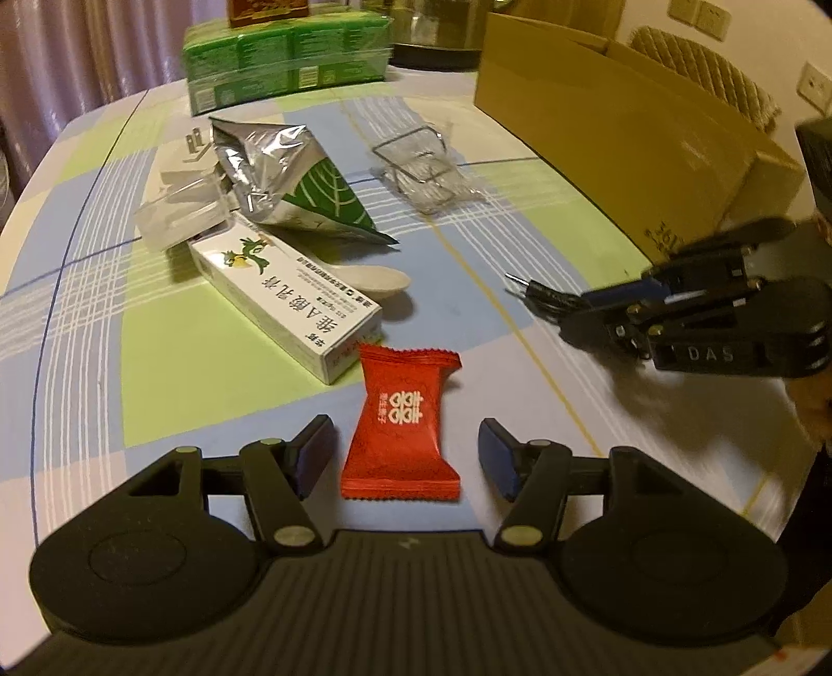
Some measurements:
### What's the actual width across the white medicine box, in millimeters?
43 mm

### Roughly how far is the red candy packet at x=403, y=421 from the white medicine box at x=284, y=297 in the actual scene, in millimeters?
83 mm

